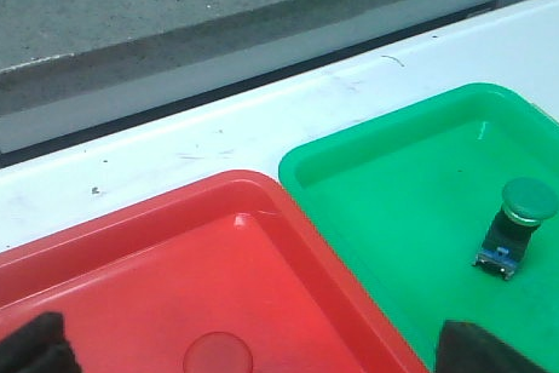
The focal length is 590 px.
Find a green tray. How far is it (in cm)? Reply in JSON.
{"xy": [401, 189], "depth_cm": 51.3}
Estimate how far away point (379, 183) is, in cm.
51.7
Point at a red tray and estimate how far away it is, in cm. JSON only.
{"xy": [218, 254], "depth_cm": 46.0}
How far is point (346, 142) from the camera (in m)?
0.517
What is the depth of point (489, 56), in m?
0.644
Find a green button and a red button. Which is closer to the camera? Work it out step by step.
Green button: at (530, 200), depth ≈ 41.3 cm
Red button: at (218, 361), depth ≈ 32.1 cm
Comparison: 32.1 < 41.3
Answer: red button
